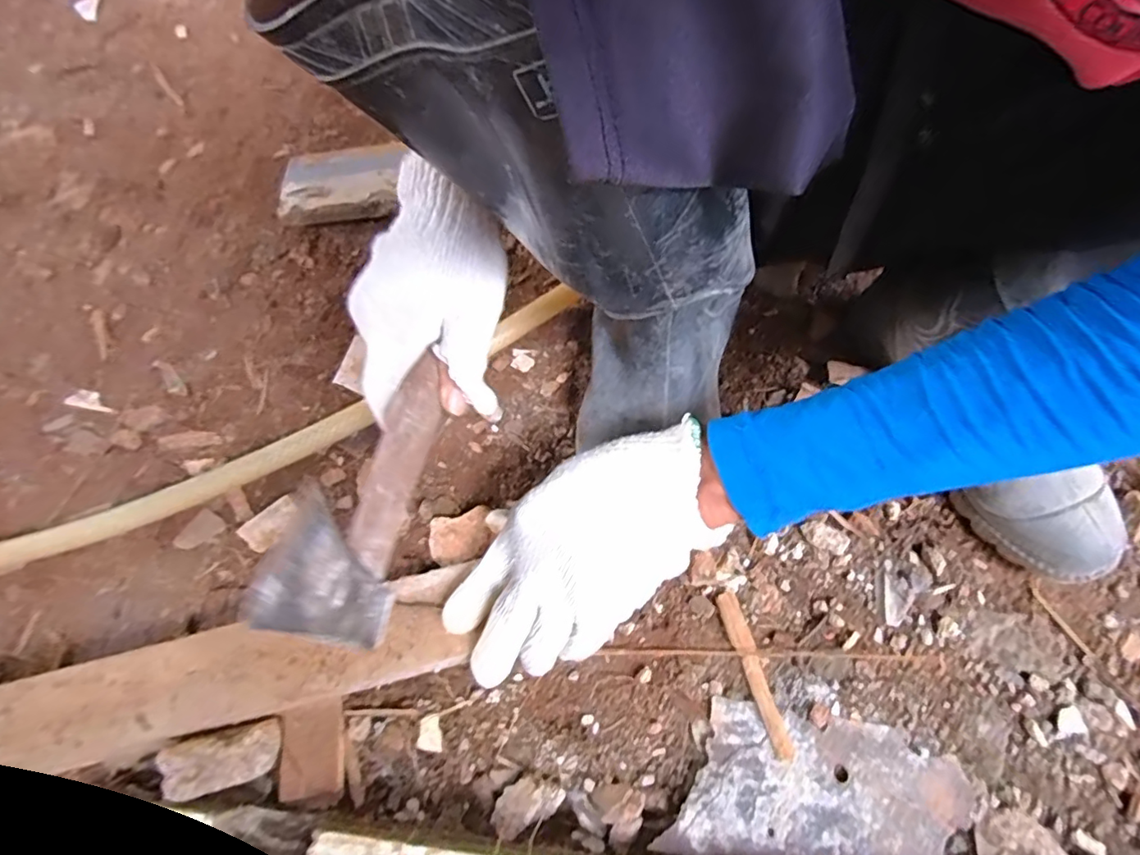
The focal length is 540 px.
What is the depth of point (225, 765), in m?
0.308
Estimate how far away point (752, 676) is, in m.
0.345
